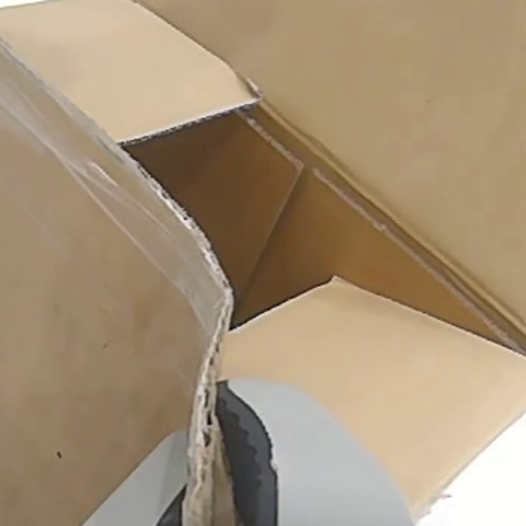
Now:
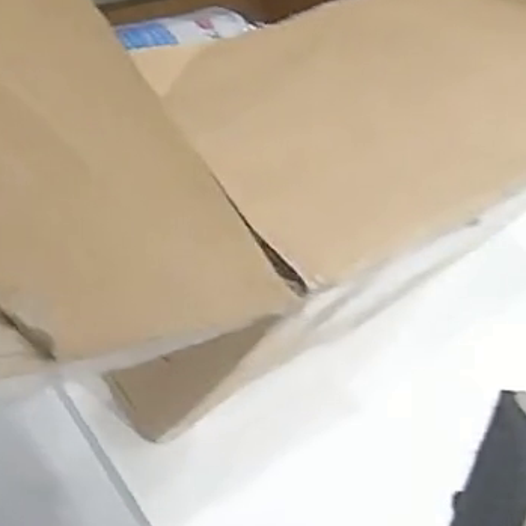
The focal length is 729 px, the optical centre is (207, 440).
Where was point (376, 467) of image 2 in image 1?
out of view
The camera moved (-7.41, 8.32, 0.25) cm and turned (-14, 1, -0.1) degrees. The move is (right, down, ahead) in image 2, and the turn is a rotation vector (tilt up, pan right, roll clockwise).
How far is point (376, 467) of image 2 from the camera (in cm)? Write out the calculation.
Same point in image 1: out of view, so can't triangulate
Estimated depth ≈ 39.2 cm
